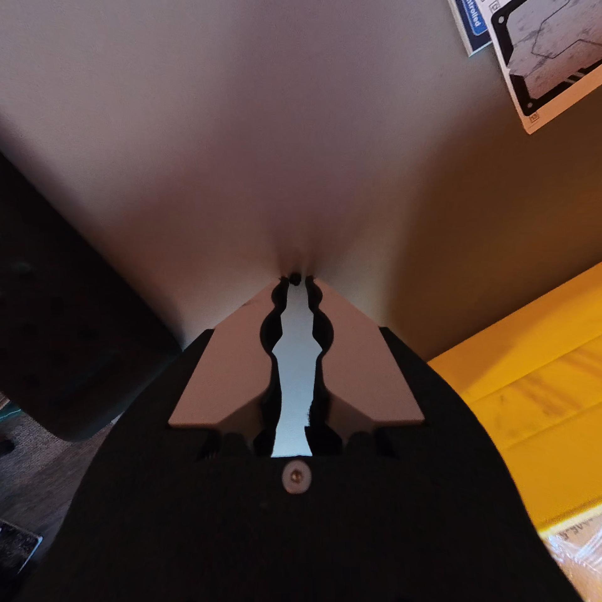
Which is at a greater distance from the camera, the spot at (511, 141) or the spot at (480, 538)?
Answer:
spot at (511, 141)
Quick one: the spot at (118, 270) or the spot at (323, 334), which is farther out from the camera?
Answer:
spot at (118, 270)
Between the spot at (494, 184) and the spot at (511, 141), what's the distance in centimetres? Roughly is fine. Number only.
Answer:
2
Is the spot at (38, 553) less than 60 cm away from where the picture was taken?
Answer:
no
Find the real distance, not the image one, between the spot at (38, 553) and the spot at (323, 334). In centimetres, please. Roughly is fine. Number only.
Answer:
193
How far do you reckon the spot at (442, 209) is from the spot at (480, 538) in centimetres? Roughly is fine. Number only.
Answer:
15
